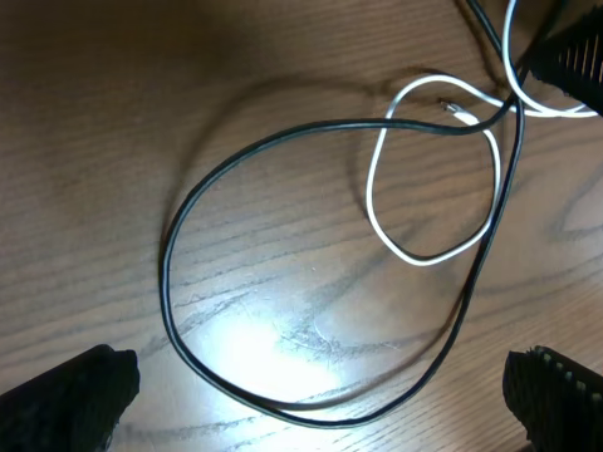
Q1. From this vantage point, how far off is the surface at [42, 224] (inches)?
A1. 7.4 inches

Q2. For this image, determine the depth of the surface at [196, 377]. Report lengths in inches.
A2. 8.5 inches

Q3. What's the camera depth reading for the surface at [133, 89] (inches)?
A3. 7.6 inches

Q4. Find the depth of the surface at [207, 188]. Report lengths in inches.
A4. 8.1 inches

